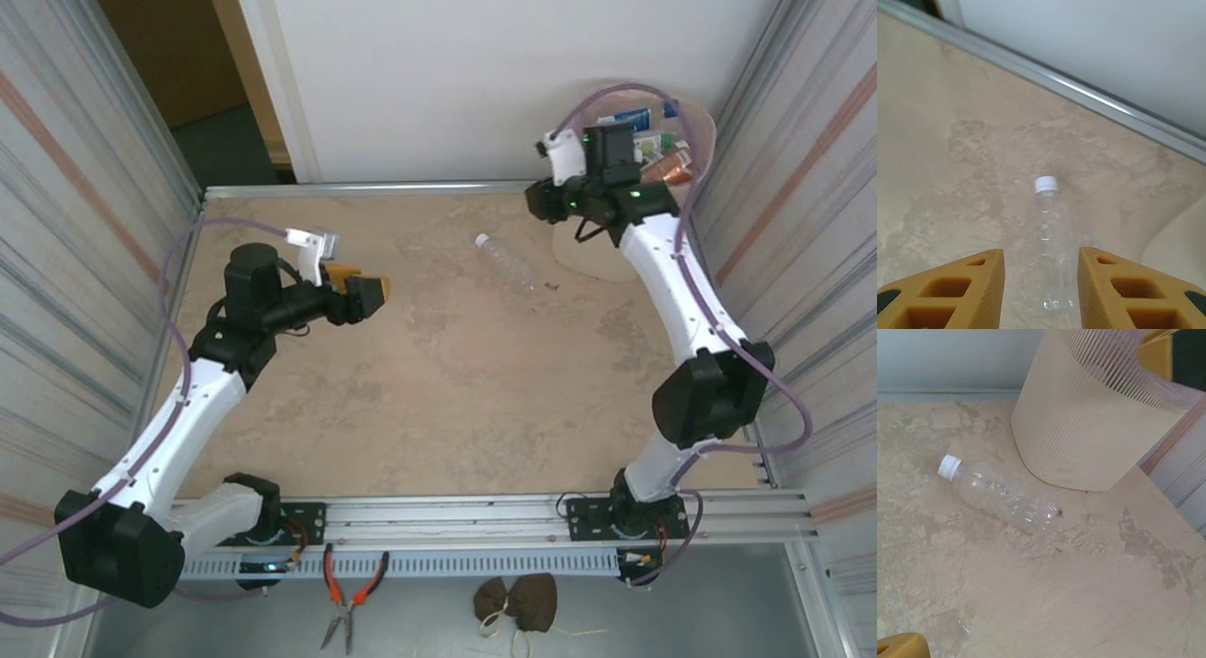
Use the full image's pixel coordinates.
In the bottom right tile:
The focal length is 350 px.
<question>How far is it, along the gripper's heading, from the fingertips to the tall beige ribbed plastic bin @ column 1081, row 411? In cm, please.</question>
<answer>approx. 43.3 cm</answer>
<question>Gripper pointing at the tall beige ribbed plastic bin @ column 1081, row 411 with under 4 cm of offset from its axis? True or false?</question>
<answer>true</answer>
